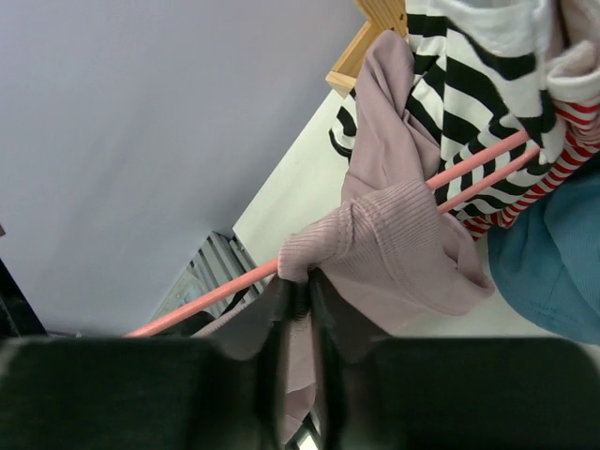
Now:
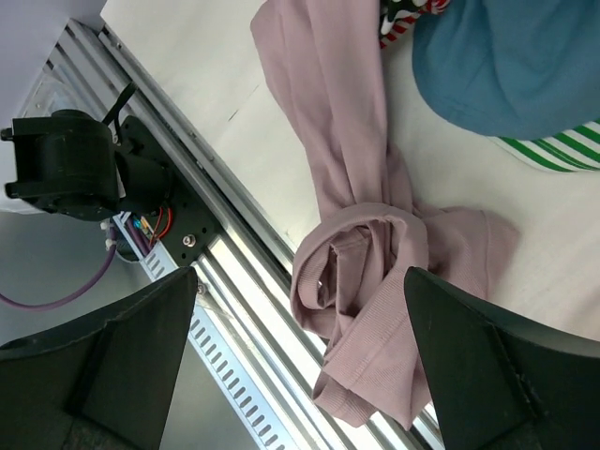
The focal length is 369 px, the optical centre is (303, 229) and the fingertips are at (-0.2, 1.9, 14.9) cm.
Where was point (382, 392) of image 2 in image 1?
out of view
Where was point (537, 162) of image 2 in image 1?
out of view
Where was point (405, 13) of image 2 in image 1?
[473, 223]
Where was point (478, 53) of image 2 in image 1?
[554, 263]
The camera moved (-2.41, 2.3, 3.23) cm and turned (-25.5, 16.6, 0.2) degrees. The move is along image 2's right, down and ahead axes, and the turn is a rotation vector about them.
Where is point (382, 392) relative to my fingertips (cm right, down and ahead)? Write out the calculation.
Match in image 1: out of view, so can't triangulate
Depth by eye ≈ 27.3 cm
Right of the camera ≈ 5.9 cm
Down from the camera ≈ 12.2 cm
Offset = (right, down, depth) - fingertips = (5.9, 12.2, 27.3) - (-0.2, 1.9, 14.9) = (6.1, 10.3, 12.4) cm
Is that point where the fingertips would close? no
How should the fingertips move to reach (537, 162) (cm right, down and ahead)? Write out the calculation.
Match in image 1: out of view, so can't triangulate
Depth by eye ≈ 26.6 cm
Right of the camera ≈ 17.1 cm
Down from the camera ≈ -4.9 cm
Offset = (right, down, depth) - fingertips = (17.1, -4.9, 26.6) - (-0.2, 1.9, 14.9) = (17.3, -6.8, 11.7) cm
Is that point where the fingertips would close? no
